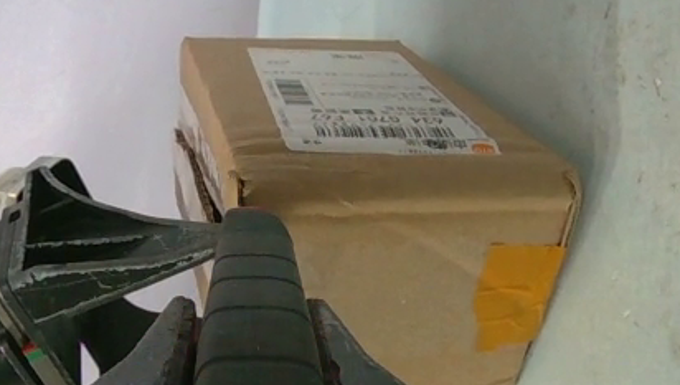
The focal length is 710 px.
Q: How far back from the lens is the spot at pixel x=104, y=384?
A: 0.096m
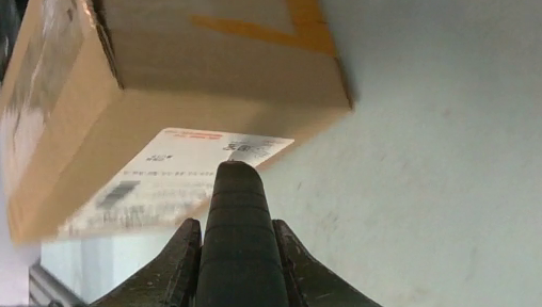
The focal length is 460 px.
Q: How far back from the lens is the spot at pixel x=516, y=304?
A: 0.164m
